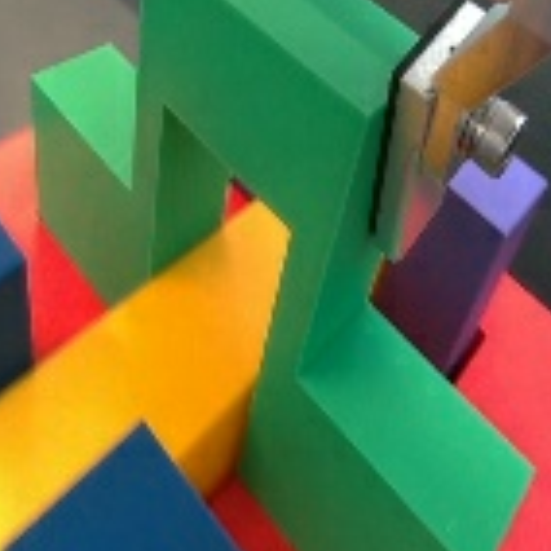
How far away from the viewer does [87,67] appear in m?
0.193

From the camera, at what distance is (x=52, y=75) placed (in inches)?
7.34

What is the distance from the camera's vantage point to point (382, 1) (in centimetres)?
33.6

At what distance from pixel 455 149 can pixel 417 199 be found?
0.011 meters

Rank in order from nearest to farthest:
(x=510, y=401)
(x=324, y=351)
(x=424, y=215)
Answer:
1. (x=424, y=215)
2. (x=324, y=351)
3. (x=510, y=401)

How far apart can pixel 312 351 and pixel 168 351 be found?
0.125ft

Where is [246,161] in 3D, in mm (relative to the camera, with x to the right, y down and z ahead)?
(-6, -19, 131)

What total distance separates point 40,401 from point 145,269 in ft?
0.143

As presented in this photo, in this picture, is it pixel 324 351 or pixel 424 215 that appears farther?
pixel 324 351

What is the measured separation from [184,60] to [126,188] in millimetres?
44

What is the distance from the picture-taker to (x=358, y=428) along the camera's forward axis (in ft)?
0.466

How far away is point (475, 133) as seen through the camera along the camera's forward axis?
107mm

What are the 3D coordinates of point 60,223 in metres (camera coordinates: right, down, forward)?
(-0.073, -0.013, 0.202)

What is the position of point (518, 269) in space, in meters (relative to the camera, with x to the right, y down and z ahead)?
(0.125, -0.002, 0.315)

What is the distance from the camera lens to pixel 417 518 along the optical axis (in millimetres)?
131

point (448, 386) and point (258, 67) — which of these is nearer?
point (258, 67)

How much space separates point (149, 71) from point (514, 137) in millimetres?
84

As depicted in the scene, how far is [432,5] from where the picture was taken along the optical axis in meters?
0.319

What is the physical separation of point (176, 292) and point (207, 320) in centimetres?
1.2

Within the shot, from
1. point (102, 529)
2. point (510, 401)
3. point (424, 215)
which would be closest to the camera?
point (102, 529)

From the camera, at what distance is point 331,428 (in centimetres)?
14.3

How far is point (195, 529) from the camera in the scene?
0.105 m
